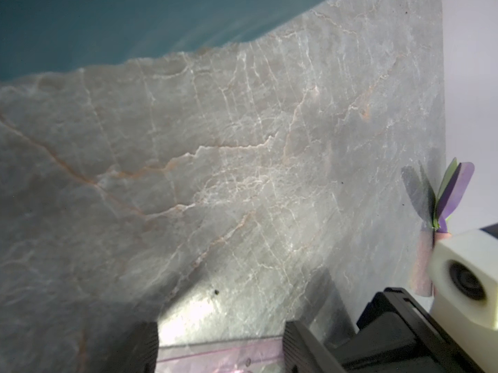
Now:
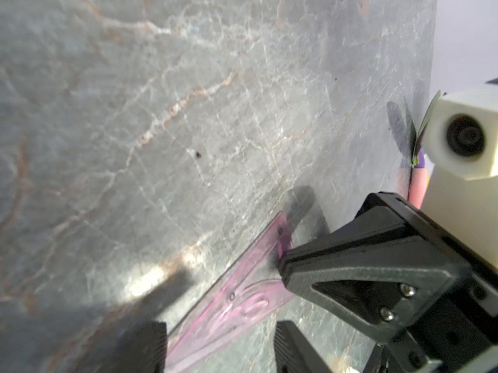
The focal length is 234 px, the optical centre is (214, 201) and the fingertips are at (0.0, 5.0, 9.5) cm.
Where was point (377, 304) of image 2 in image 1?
out of view
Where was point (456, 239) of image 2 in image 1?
[467, 357]
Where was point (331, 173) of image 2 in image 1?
[344, 266]
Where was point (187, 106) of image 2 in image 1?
[208, 255]
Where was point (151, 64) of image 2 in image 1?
[179, 234]
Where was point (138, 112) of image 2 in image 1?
[168, 275]
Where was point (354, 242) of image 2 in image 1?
[366, 358]
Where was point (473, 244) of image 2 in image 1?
[486, 368]
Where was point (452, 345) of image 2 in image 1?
out of view
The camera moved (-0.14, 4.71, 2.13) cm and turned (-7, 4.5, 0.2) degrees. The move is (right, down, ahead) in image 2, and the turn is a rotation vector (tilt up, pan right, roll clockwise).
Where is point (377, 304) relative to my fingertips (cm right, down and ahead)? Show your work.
Match in image 1: out of view, so can't triangulate
Depth by eye ≈ 13.2 cm
Right of the camera ≈ 9.2 cm
Down from the camera ≈ 5.5 cm
From the fingertips = (right, down, depth) − fingertips = (9.2, 5.5, 13.2) − (0.0, 5.0, 9.5) = (9.2, 0.5, 3.7) cm
Would the fingertips close on that exact spot? no
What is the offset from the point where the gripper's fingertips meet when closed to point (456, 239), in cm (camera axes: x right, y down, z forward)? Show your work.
Match in image 1: (467, 357)
Lens distortion: small, but non-square pixels can throw off triangulation
Depth by eye ≈ 12.2 cm
Right of the camera = (x − centre x) × depth / focal length = (456 − 214) × 12.2 / 234 = 12.6 cm
Down from the camera = (y − centre y) × depth / focal length = (239 − 201) × 12.2 / 234 = 2.0 cm
From the fingertips = (right, down, depth) − fingertips = (12.6, 2.0, 12.2) − (0.0, 5.0, 9.5) = (12.6, -3.0, 2.7) cm
Would the fingertips close on that exact spot? no
